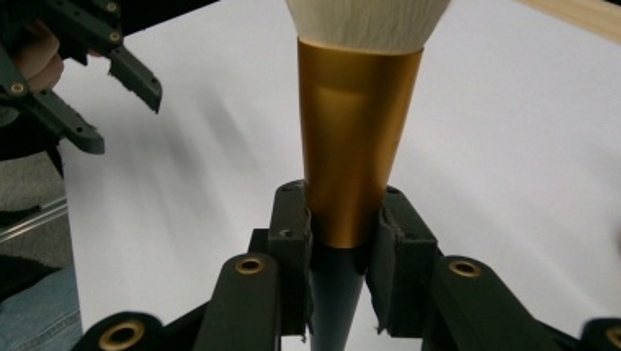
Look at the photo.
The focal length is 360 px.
Seen from the camera, point 276,159 lies at a depth of thirty centimetres.
The actual distance between point 276,159 and the brush at pixel 358,124 is close to twenty-four centimetres.
The distance from the camera to point 242,337 comes out to five centimetres.
The distance separating point 206,242 and point 533,239 is roughly twenty-two centimetres.
